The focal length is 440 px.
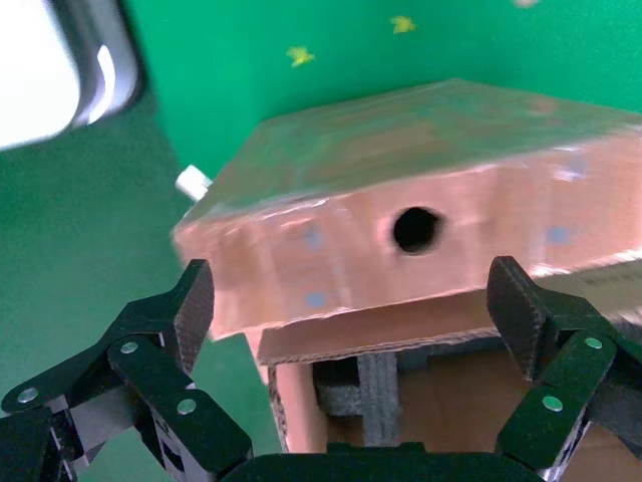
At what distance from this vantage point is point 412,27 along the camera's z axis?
29.9 cm

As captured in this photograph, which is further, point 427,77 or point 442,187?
point 427,77

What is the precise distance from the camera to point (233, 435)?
75mm

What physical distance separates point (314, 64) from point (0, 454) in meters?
0.295

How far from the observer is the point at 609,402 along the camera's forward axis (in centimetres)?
9.5

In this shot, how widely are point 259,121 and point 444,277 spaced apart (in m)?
0.219

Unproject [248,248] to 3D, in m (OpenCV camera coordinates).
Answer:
(-0.028, 0.003, 0.169)

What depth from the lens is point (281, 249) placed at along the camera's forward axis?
0.168 meters

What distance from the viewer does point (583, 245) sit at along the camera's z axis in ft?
0.527

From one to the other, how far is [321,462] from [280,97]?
11.67 inches

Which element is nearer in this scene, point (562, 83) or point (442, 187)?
point (442, 187)

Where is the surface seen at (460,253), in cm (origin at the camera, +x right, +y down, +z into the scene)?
(5.3, 0.5, 16.5)

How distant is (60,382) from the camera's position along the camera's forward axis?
91mm

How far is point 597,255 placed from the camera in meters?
0.162

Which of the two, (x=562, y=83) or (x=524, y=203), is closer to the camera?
(x=524, y=203)

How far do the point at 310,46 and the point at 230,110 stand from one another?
0.077 meters

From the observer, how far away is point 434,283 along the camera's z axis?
0.170m
